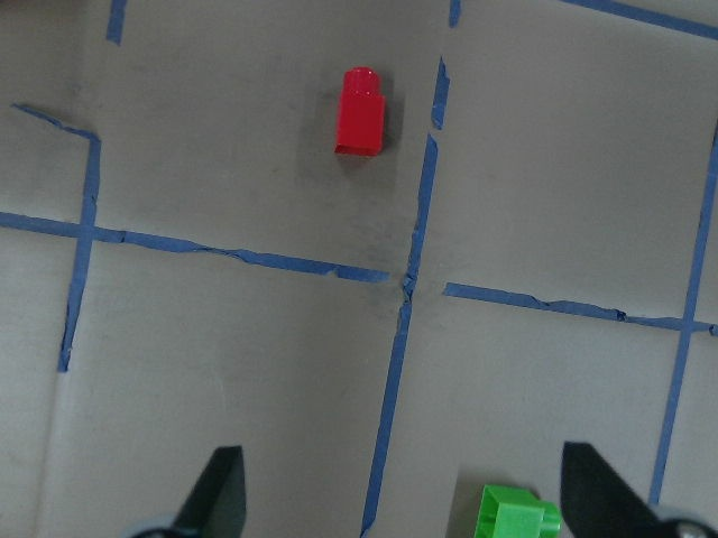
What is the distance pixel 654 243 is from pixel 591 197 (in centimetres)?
6.7

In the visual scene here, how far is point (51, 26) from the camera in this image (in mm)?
360

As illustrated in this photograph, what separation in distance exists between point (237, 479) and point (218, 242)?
0.266 metres

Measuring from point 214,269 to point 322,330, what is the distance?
0.092m

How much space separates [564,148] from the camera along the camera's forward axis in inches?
16.21

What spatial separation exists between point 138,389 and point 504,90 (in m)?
0.356

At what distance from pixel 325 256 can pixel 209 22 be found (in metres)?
0.187

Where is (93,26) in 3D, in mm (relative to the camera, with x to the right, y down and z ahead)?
(-187, -170, 363)

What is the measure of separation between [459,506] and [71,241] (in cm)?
35.8

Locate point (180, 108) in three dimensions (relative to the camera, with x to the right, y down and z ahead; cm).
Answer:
(-13.0, -11.6, 37.4)

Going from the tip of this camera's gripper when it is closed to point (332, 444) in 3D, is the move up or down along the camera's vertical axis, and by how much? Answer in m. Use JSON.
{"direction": "down", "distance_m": 0.078}

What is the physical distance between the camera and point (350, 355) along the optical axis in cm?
40.1

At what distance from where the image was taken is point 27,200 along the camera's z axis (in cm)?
36.6

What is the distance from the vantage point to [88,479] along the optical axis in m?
0.383

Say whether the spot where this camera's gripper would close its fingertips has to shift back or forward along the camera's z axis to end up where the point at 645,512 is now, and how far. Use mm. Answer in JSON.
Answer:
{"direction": "back", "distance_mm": 50}

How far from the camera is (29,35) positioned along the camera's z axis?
0.358m

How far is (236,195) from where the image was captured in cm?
38.3

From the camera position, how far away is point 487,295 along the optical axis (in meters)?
0.412

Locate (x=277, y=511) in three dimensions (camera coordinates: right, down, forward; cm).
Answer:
(-6.5, 18.7, 40.2)

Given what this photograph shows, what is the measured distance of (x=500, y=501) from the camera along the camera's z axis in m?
0.393

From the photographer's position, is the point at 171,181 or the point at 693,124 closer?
the point at 171,181

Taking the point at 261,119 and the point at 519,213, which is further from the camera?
the point at 519,213

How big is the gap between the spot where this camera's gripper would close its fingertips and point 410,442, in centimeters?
26.5

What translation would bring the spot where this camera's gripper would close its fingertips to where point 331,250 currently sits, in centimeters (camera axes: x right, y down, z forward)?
(-3.4, -7.2, 23.4)
